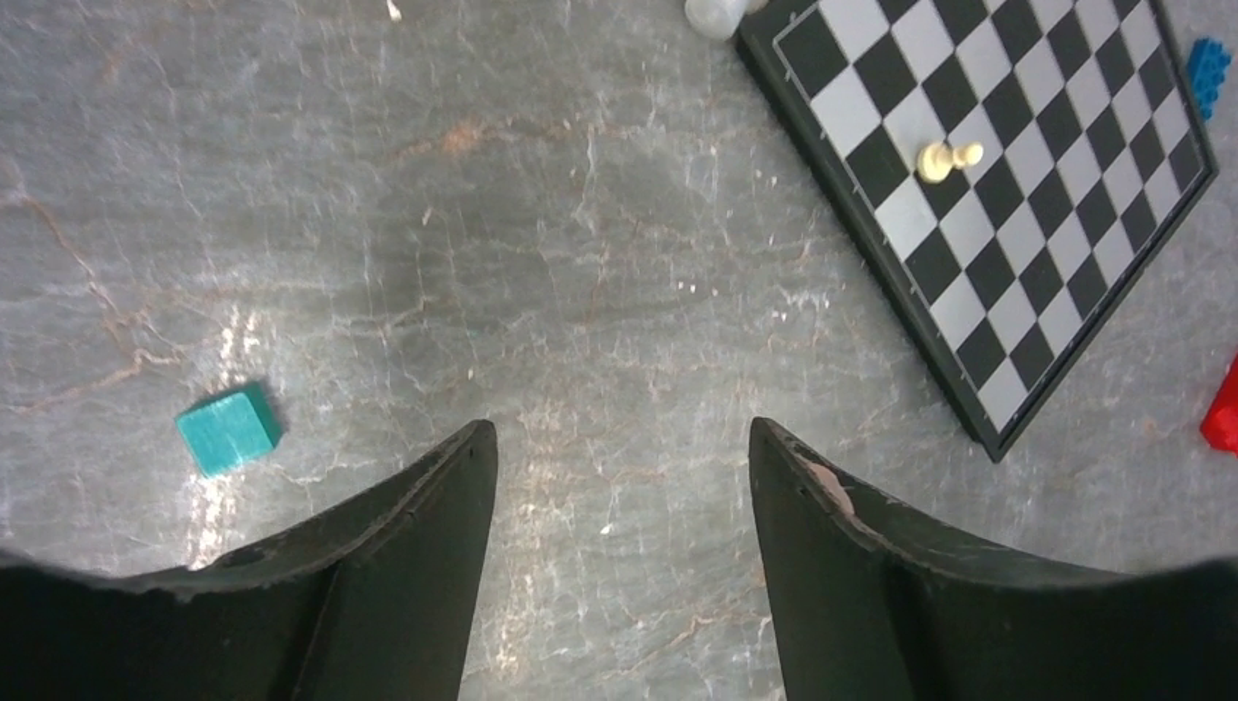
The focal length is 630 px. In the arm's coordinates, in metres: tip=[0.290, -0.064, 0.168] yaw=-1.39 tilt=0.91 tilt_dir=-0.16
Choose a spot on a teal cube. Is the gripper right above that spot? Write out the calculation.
Teal cube: pixel (229, 427)
Spot straight below the gripper: (489, 379)
Offset right in the image: about -0.100 m
Offset up in the image: about -0.012 m
Image right, in the arm's axes = (cos(yaw), sin(yaw)) = (cos(-1.39), sin(-1.39)) = (0.180, -0.984)
Image up, in the arm's axes = (-sin(yaw), cos(yaw)) = (0.984, 0.180)
Move = offset right * image right + offset up * image up = -0.100 * (0.180, -0.984) + (-0.012) * (0.984, 0.180) = (-0.030, 0.096) m
Goal = tip + move = (0.290, -0.064) + (-0.030, 0.096) = (0.260, 0.032) m
Distance to move = sqrt((-0.030)^2 + 0.096^2) = 0.101 m
Lined up (within 0.02 m)? 0.101 >= 0.02, so no
